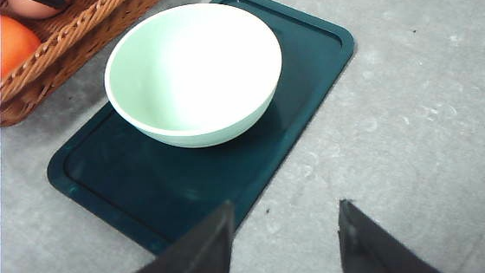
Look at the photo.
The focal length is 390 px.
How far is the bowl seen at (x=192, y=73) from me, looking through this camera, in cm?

35.0 cm

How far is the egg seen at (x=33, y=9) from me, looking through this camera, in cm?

38.0 cm

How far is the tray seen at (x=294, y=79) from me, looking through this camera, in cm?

36.7 cm

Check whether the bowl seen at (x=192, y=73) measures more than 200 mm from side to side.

No

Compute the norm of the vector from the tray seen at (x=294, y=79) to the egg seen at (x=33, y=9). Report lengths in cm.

26.2 cm

